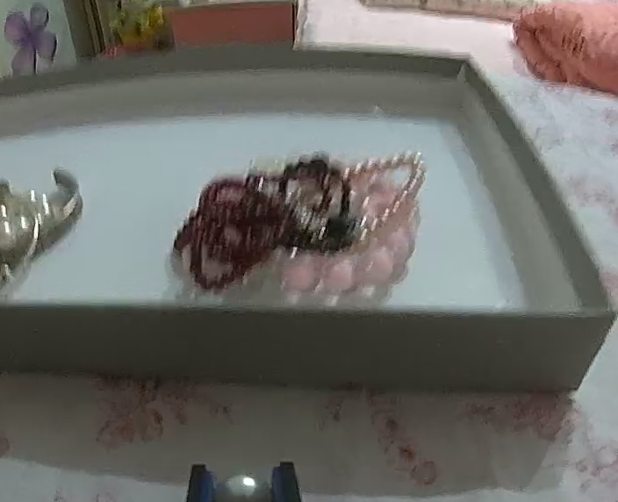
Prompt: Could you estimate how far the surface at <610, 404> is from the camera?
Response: 0.149 metres

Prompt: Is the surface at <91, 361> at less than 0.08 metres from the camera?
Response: no

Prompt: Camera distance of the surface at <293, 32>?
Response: 1.829 metres

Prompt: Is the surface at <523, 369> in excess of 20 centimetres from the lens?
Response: no

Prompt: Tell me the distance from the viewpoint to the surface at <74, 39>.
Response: 1.934 metres

